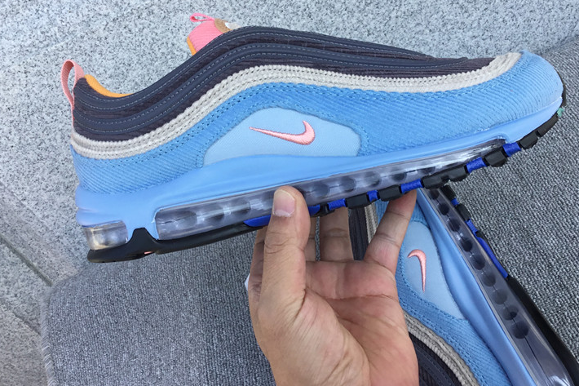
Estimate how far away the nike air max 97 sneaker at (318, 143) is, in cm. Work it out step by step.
Edges: (77, 190), (559, 74)
Actual size parallel to the image plane ≈ 28.8 cm
Apparent size = √((559 - 77)² + (190 - 74)²) = 496 px
Focal length ≈ 660 px
Distance from the camera = focal length · actual size / apparent size = 660 · 28.8 / 496 = 38.3 cm
